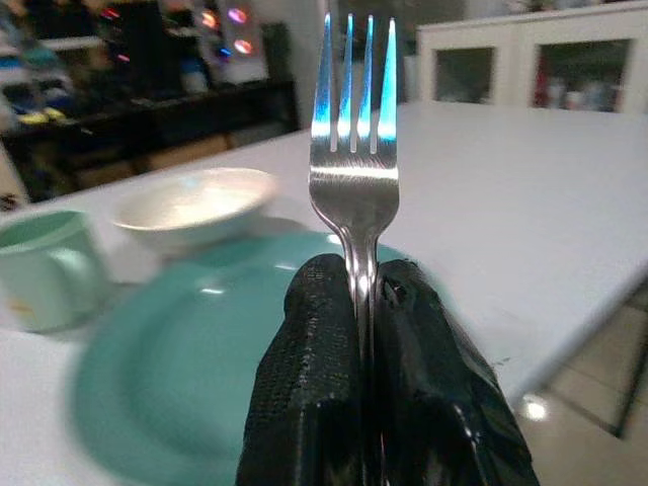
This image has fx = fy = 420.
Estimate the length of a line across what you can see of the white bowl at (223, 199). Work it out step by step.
True size ~ 14.1 cm
Endpoints: (128, 231), (275, 182)
Size in the image = sqrt((275 - 128)**2 + (231 - 182)**2) = 155 px
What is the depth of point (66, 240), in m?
0.316
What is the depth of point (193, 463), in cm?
19.2
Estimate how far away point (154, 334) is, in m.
0.294
